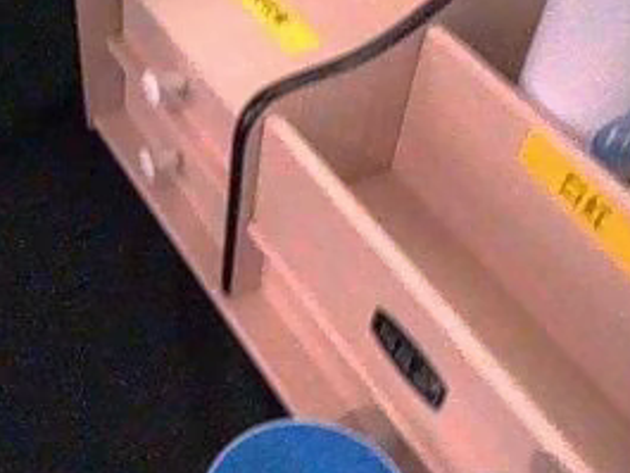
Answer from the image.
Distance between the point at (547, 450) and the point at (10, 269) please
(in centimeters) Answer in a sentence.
The actual distance between the point at (547, 450) and the point at (10, 269) is close to 20.5cm.
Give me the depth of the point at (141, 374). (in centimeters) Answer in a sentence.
The distance from the camera to the point at (141, 374) is 31.0cm.
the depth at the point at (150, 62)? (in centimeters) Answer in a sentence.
Along the camera's viewing axis, the point at (150, 62) is 33.3cm out.
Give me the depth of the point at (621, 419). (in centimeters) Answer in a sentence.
Relative to the camera, the point at (621, 419) sits at a depth of 26.5cm.
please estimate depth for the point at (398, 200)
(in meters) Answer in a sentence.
In camera coordinates, the point at (398, 200) has a depth of 0.316m.
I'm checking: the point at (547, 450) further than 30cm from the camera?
no
